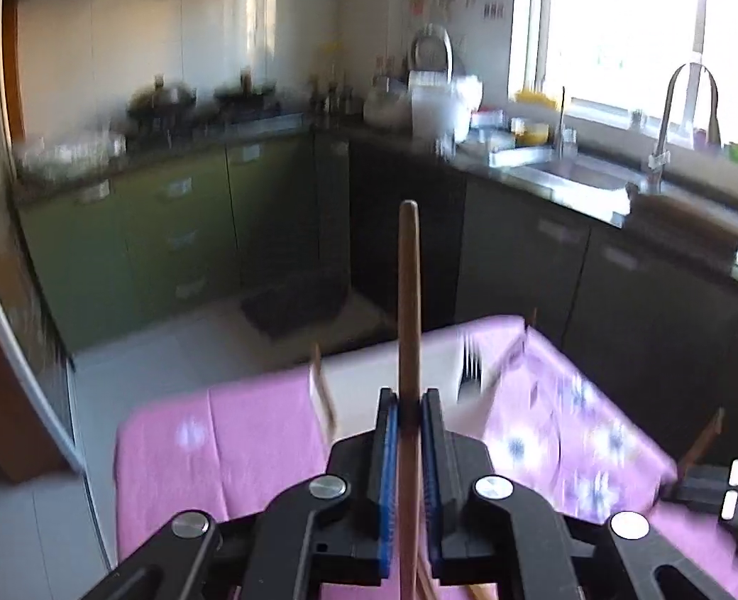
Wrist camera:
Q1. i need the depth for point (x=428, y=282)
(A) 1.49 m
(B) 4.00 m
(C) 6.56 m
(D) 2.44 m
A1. A

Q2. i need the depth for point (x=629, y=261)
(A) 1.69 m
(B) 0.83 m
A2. B

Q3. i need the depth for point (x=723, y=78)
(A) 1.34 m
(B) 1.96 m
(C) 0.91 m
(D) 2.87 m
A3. C

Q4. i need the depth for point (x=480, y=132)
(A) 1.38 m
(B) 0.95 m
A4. A

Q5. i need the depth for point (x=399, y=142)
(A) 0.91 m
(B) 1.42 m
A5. B

